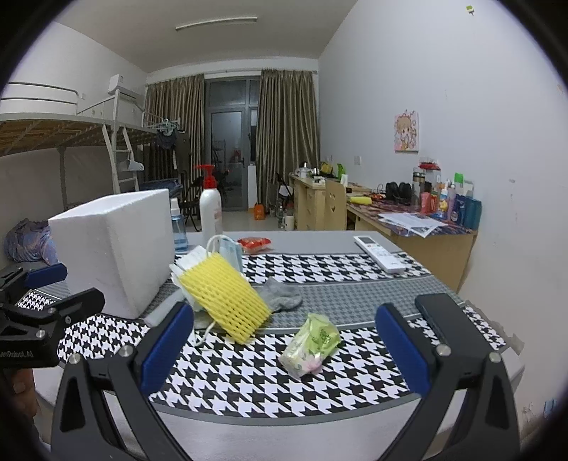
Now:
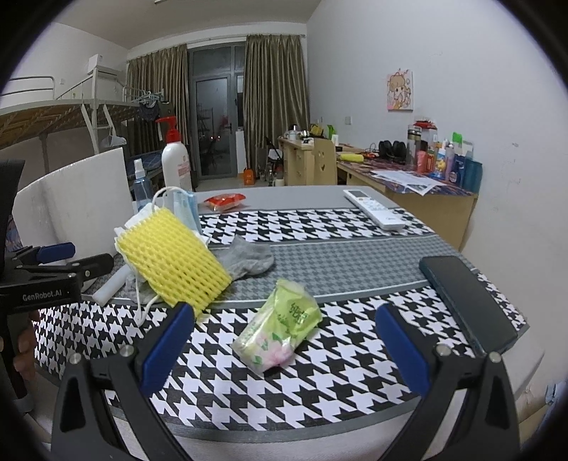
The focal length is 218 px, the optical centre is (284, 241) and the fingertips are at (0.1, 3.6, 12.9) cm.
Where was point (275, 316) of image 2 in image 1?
[310, 338]
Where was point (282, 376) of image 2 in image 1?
[314, 380]
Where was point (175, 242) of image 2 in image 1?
[229, 281]
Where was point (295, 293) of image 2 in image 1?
[323, 322]
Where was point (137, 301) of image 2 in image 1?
[192, 326]
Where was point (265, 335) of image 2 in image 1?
[304, 350]
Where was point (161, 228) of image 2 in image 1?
[216, 269]
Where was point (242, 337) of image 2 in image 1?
[288, 352]
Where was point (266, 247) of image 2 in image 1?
[295, 287]
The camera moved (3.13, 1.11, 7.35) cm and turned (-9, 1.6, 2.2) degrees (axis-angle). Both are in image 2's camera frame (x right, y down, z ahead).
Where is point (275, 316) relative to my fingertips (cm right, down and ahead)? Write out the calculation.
In image 1: (310, 338)
Lens distortion: too large to triangulate
Estimated depth ~ 15.2 cm
Right of the camera ~ -0.7 cm
Down from the camera ~ 5.5 cm
Offset = (right, down, depth) - fingertips = (-0.7, 5.5, 15.2) - (0.1, 3.6, 12.9) = (-0.8, 1.9, 2.3) cm
Between the fingers? no
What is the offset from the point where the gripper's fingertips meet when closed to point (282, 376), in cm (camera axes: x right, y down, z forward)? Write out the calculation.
In image 1: (314, 380)
Lens distortion: too large to triangulate
Estimated depth ~ 13.8 cm
Right of the camera ~ -0.2 cm
Down from the camera ~ 9.9 cm
Offset = (right, down, depth) - fingertips = (-0.2, 9.9, 13.8) - (0.1, 3.6, 12.9) = (-0.3, 6.3, 0.9) cm
Between the fingers? no
